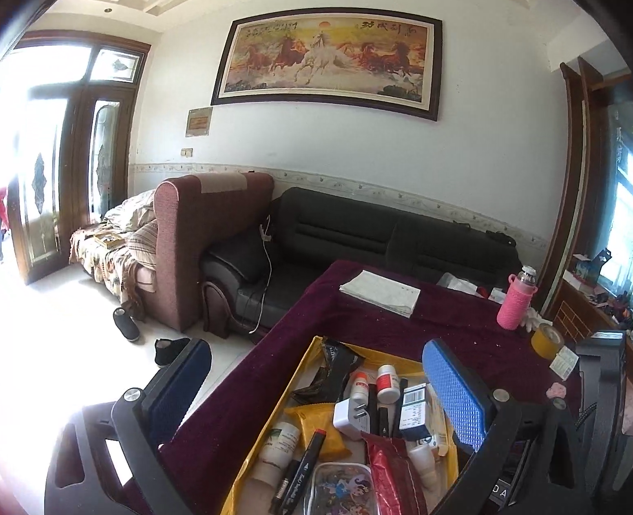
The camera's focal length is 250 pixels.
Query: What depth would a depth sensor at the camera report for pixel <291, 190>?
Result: I'd say 1.70 m.
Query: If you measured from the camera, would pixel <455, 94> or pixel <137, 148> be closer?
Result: Pixel <455, 94> is the nearer one.
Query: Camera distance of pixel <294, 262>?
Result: Around 1.58 m.
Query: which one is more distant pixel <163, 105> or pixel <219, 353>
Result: My answer is pixel <163, 105>.
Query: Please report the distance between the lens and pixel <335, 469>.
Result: Roughly 0.18 m from the viewpoint.
